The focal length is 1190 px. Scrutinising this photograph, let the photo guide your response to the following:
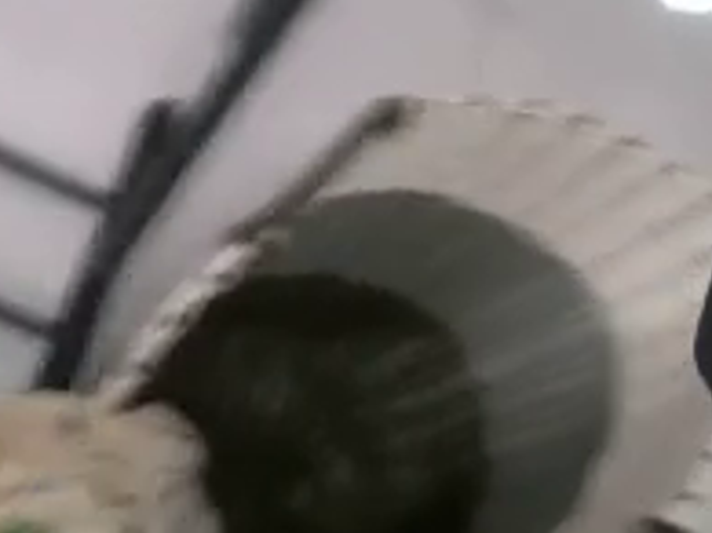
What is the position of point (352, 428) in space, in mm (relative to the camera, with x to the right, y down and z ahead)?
(-8, 153, 1134)

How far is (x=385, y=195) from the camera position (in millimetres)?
861

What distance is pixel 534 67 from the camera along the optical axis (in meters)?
1.399

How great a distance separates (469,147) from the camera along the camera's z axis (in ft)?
2.677

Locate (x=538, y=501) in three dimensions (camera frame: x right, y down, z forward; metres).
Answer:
(0.134, 0.178, 0.925)

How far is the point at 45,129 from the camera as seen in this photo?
1.128 metres

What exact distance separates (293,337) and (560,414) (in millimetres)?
264

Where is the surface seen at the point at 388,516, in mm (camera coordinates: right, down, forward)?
(26, 226, 1083)

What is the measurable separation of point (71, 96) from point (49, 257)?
0.170 m

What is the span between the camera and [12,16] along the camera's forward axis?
1150 millimetres

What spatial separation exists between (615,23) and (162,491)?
1.010 metres

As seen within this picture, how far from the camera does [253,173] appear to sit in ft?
3.983

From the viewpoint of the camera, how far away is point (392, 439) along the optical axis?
1.122 metres

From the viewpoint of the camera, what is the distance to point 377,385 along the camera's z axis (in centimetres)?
113.4

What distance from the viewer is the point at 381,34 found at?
1325 millimetres
